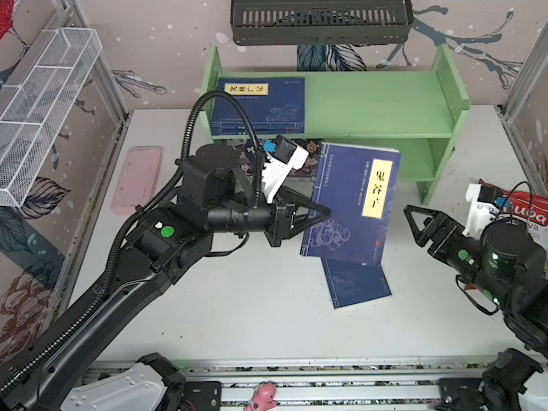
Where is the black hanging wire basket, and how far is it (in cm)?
(263, 14), 94.9 cm
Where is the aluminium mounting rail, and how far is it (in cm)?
(393, 397), 76.2 cm
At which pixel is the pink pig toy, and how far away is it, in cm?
(264, 400), 73.3 cm
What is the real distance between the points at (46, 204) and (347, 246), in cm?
70.7
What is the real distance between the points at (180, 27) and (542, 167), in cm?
104.3
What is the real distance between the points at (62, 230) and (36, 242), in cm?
11.2
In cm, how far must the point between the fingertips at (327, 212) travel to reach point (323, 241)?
4.7
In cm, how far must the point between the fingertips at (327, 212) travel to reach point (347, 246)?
6.4
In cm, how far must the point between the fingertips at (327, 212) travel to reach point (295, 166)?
10.4
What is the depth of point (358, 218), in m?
0.633
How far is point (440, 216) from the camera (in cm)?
64.0
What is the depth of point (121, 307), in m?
0.442
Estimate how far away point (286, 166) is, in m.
0.573
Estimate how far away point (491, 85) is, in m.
1.200
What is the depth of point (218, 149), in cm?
53.7
